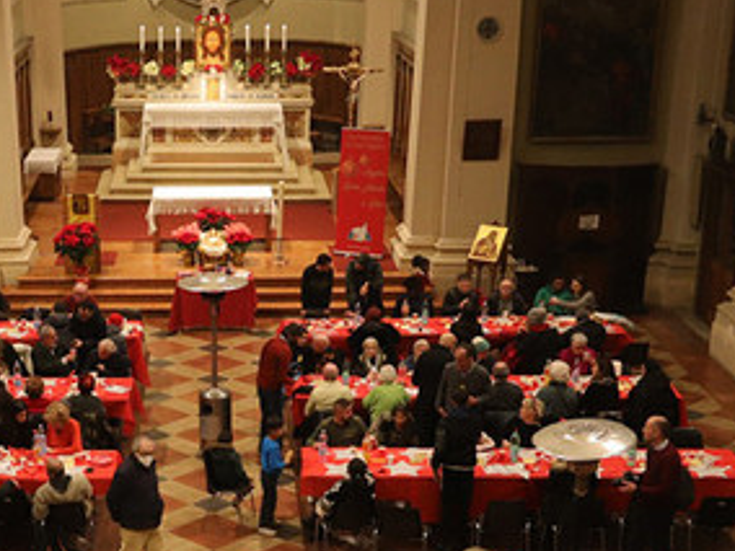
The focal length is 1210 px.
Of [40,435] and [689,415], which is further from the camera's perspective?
[689,415]

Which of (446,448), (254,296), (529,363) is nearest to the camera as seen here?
(446,448)

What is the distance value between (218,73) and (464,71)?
5.04 meters

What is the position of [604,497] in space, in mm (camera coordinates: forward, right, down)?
(10517, 1858, 1790)

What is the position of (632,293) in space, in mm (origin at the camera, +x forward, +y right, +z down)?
(17070, 3419, 213)

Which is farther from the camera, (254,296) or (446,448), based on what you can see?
(254,296)

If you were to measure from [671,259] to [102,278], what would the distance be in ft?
24.5

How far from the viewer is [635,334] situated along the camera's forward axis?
568 inches

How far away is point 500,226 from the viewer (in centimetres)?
1601

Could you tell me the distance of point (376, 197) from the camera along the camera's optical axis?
636 inches

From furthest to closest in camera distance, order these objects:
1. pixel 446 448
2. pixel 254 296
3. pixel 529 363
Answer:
pixel 254 296
pixel 529 363
pixel 446 448

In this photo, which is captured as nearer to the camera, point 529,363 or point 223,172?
point 529,363

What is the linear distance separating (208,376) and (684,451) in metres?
5.31

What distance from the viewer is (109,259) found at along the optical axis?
16412 millimetres

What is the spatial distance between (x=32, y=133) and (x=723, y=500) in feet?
41.6

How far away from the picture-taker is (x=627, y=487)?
33.6 ft

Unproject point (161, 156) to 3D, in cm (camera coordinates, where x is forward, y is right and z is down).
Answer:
(1800, -308, -179)

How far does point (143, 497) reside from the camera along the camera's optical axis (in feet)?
29.6

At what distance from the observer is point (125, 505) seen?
29.7 feet

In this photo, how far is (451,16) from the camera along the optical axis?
15.9 m

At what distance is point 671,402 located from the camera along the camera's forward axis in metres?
11.4

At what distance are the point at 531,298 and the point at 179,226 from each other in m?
4.75

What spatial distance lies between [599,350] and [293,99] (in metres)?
8.52
